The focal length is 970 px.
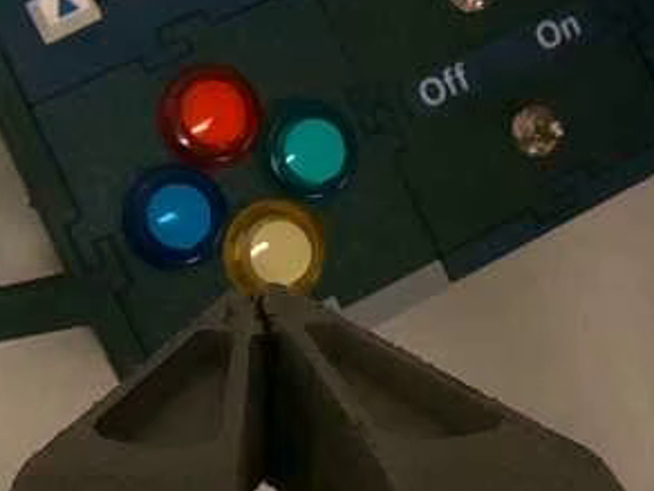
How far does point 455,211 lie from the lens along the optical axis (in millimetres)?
330

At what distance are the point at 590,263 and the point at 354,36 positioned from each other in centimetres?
18.1

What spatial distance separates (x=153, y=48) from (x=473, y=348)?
0.203 metres

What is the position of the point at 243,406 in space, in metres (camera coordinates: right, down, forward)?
(-0.009, 0.016, 0.099)

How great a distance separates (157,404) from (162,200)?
0.657ft

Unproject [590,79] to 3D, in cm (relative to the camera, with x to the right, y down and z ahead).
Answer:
(8.9, -5.8, 34.5)

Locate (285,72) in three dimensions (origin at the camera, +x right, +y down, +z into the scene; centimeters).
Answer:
(-1.4, -5.6, 31.1)

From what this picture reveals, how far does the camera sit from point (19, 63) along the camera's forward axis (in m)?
0.283

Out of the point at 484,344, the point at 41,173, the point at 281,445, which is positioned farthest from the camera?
the point at 484,344

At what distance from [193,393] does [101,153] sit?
0.672ft

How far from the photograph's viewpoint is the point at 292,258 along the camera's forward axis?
1.006 feet

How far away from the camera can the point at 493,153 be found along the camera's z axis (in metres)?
0.334

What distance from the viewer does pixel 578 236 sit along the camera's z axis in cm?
44.3

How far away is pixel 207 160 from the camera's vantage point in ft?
0.983

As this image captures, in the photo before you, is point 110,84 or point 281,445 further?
point 110,84

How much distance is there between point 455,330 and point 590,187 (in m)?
0.103

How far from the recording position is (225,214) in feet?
0.997

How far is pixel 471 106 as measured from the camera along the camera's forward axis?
1.086 feet

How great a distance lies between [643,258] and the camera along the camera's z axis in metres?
0.453

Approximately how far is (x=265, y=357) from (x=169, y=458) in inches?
1.43

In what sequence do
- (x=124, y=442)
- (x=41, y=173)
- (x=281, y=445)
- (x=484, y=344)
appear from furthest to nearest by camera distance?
(x=484, y=344) → (x=41, y=173) → (x=281, y=445) → (x=124, y=442)
